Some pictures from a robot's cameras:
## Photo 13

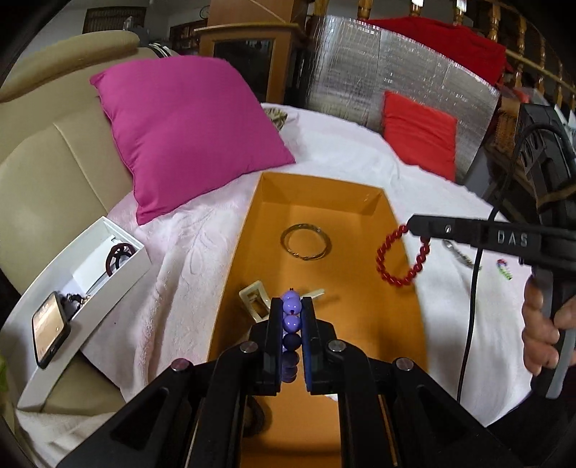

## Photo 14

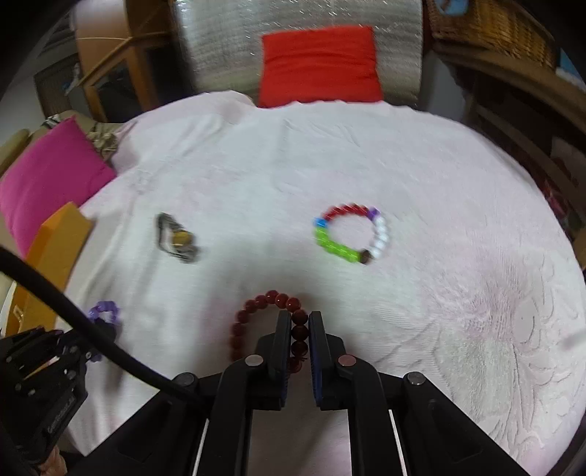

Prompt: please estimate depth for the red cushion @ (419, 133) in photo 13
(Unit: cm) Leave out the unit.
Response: 75.3

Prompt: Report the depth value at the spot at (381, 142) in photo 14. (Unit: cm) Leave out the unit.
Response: 29.4

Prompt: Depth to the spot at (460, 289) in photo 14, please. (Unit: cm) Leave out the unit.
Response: 14.7

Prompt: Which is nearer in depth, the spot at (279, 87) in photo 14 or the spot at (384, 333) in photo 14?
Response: spot at (384, 333) in photo 14

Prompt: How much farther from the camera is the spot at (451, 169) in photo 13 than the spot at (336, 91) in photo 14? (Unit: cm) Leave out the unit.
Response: 23.3

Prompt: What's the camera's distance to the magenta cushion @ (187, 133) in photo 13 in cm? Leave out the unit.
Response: 29.5

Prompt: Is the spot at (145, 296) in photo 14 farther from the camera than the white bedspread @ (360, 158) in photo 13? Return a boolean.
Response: false

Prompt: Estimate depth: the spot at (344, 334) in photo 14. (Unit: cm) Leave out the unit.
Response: 13.9

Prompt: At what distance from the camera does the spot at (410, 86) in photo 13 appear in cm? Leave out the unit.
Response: 72.0

